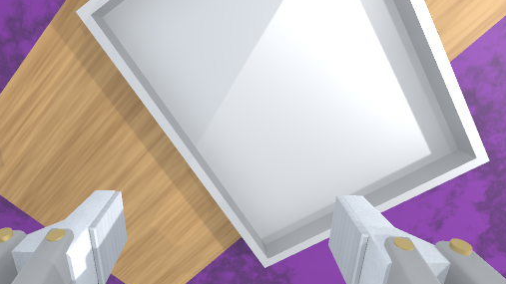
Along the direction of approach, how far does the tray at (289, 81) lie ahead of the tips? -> 5.5 in
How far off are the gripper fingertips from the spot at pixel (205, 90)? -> 5.7 in
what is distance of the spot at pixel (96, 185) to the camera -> 10.5 in
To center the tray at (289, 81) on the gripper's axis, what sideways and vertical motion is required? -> right 2.0 in; up 1.2 in
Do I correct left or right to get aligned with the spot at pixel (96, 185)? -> left
